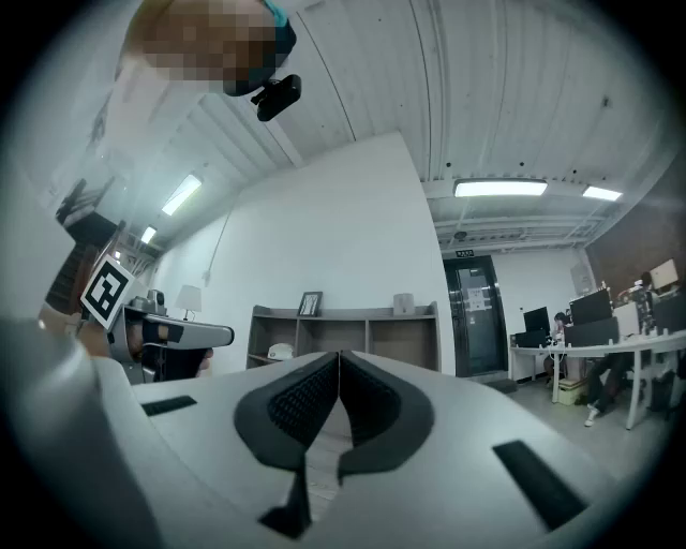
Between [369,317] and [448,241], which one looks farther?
[448,241]

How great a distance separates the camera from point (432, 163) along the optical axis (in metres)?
1.554

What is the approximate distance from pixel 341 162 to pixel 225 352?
6.001 ft

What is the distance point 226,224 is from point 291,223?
1.092 m

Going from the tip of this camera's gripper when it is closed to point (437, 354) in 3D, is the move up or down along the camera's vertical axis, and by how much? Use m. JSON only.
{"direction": "down", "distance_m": 0.253}

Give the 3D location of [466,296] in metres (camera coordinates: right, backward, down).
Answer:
(2.718, -2.970, 0.528)

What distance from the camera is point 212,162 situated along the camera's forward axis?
148.0 cm

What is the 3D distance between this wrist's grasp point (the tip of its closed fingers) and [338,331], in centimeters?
70.3

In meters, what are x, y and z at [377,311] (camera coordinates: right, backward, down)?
(0.170, -0.731, 0.184)

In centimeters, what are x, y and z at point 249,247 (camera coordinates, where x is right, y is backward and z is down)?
(-80.0, -128.7, -21.7)

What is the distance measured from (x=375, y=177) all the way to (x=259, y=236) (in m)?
1.047

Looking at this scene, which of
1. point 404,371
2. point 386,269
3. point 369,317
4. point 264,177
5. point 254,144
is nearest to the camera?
point 404,371

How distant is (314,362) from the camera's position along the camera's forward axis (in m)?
0.091

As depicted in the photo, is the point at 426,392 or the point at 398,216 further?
the point at 398,216

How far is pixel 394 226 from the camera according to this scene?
0.871m

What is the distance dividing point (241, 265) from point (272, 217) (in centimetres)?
49.6

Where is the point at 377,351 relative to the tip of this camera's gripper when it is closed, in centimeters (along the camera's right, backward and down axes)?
(17.0, -56.5, 30.1)

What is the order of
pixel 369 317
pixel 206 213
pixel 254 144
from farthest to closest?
pixel 206 213, pixel 254 144, pixel 369 317

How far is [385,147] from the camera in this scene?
3.896 ft

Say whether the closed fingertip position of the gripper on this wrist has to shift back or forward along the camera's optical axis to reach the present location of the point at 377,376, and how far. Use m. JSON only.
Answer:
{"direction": "back", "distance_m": 0.034}

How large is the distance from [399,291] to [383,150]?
1222 mm

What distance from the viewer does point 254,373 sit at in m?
0.068

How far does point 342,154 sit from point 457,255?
2.895m

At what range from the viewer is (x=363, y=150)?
1.262m

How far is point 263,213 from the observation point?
140.3 centimetres

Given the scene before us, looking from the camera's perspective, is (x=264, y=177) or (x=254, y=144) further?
(x=264, y=177)

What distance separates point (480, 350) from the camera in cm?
248.3
